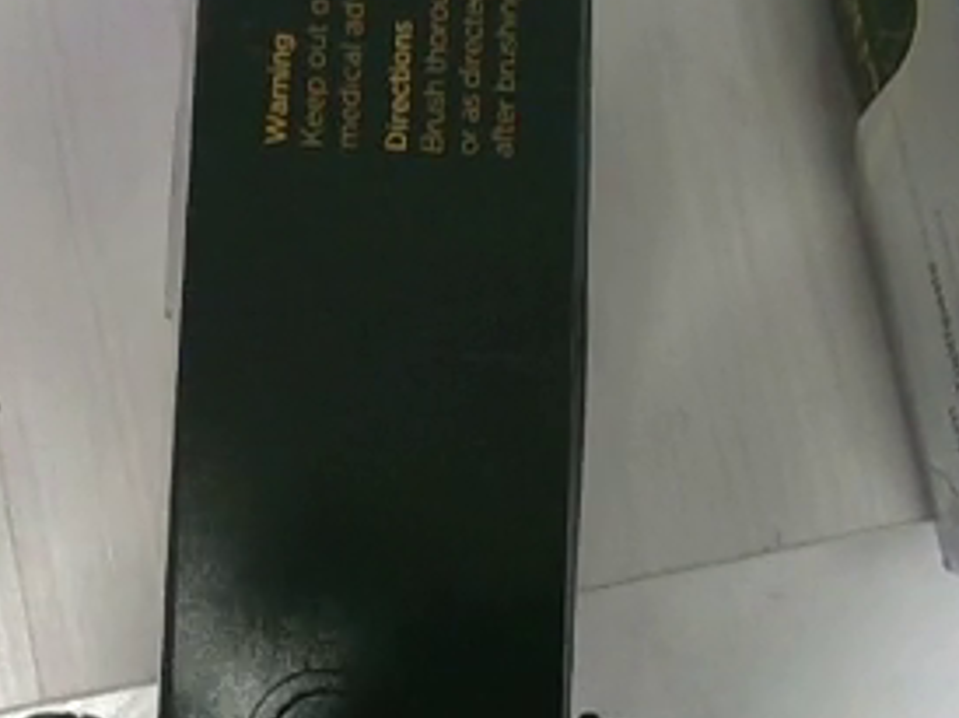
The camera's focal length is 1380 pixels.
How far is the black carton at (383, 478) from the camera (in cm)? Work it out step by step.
Real span ~ 3.8 cm
Edge pixels: (176, 470), (575, 487)
Span in pixels = sqrt((575 - 176)**2 + (487 - 470)**2) = 399 px
Depth = focal length * real span / span in pixels = 1380 * 3.8 / 399 = 13.1 cm
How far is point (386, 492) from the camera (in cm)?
13.0
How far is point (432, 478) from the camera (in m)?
0.130
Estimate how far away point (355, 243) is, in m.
0.132
